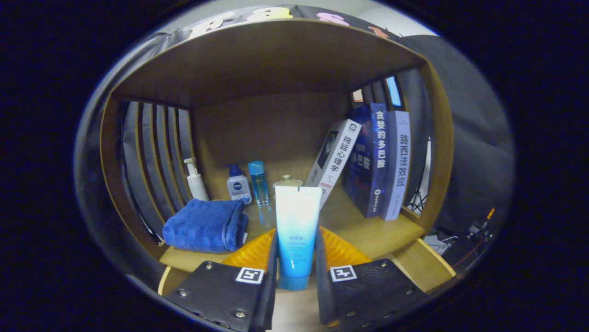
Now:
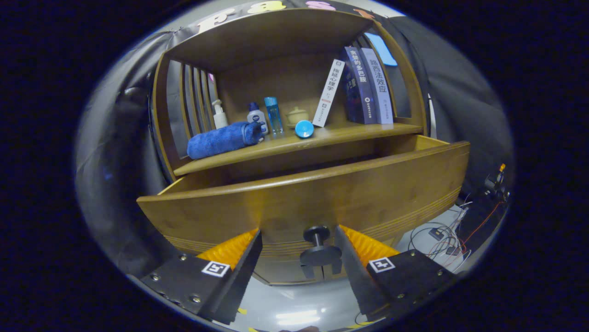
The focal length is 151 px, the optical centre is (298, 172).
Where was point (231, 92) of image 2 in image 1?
[209, 138]
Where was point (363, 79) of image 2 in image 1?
[382, 163]
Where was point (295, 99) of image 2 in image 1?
[286, 158]
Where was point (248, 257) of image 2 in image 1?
on the gripper
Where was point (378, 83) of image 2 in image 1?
[399, 174]
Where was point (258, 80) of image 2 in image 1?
[242, 126]
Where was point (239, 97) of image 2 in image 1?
[218, 147]
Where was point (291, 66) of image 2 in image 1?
[286, 110]
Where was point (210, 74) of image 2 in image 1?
[182, 112]
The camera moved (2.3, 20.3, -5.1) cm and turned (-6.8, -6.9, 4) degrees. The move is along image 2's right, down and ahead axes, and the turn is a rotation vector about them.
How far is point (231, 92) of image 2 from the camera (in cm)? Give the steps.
Same point in image 1: (209, 138)
Lens distortion: too large to triangulate
Estimated depth ~ 46.7 cm
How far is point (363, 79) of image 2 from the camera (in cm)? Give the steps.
Same point in image 1: (382, 163)
Lens distortion: too large to triangulate
Estimated depth ~ 27.9 cm
